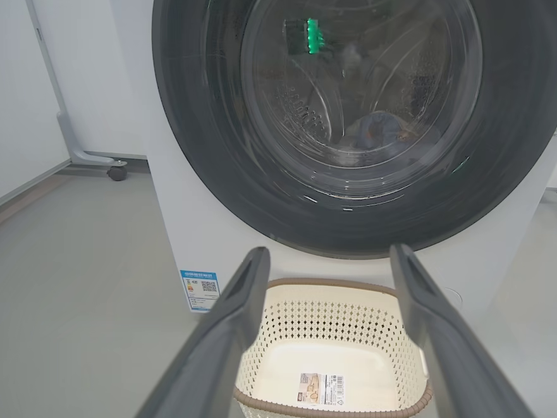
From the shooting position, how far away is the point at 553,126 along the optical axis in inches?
12.14

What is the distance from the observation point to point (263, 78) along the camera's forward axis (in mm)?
412

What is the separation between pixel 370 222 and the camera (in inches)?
16.61

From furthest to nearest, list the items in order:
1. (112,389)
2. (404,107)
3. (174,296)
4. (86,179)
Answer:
(86,179)
(174,296)
(112,389)
(404,107)

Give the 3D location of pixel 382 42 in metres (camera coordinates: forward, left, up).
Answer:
(0.377, -0.130, 0.210)

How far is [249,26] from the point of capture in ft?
1.228

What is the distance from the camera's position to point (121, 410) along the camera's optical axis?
0.495m

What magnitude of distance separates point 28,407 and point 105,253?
39.1cm

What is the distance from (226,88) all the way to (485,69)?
31.7 centimetres

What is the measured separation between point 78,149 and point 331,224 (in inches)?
43.61

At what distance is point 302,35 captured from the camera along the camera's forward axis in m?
0.388

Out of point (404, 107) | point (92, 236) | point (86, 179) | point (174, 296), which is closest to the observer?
point (404, 107)

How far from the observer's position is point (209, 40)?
1.216ft

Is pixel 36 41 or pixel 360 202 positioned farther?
pixel 36 41

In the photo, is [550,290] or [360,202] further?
[550,290]

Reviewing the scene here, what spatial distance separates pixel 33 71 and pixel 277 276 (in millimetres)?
1020

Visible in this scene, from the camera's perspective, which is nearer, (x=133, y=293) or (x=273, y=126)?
(x=273, y=126)

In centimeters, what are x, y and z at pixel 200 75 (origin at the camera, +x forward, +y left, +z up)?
(38.3, 9.1, 15.7)

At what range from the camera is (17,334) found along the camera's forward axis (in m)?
0.634

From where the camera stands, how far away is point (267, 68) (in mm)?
407

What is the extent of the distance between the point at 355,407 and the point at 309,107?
467 mm

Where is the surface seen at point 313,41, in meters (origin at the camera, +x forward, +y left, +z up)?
(0.391, -0.044, 0.211)

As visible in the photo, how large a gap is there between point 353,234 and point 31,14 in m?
1.147
